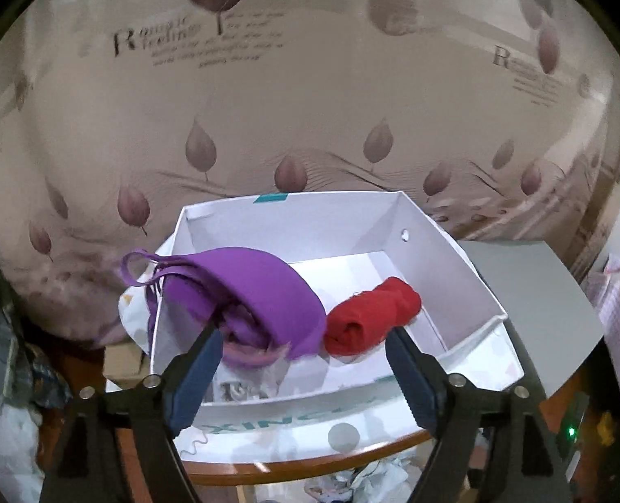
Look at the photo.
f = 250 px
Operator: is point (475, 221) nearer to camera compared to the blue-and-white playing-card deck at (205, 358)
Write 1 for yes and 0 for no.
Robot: I can't answer that: there isn't a blue-and-white playing-card deck in the photo.
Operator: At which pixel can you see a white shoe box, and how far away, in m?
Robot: (448, 246), 0.254 m
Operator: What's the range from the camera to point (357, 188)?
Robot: Estimated at 0.470 m.
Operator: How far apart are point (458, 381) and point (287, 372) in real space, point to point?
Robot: Around 0.213 m.
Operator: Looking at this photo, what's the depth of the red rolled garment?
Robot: It's roughly 0.237 m from the lens.
